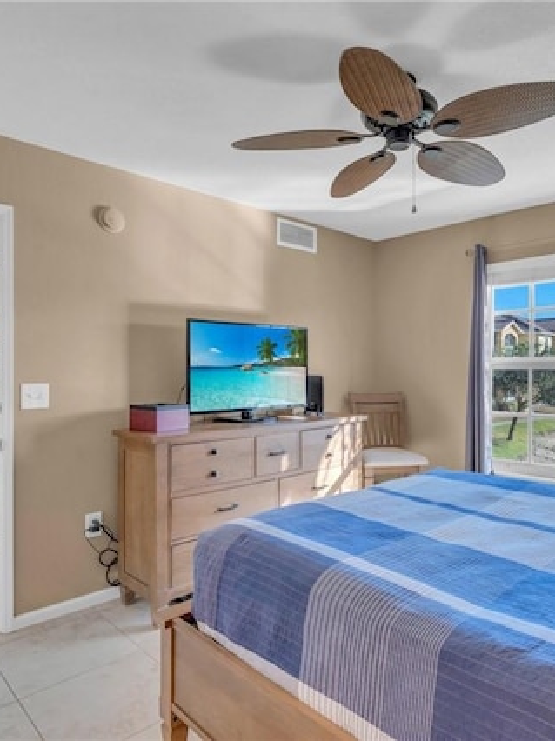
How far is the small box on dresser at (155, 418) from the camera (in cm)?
266.5
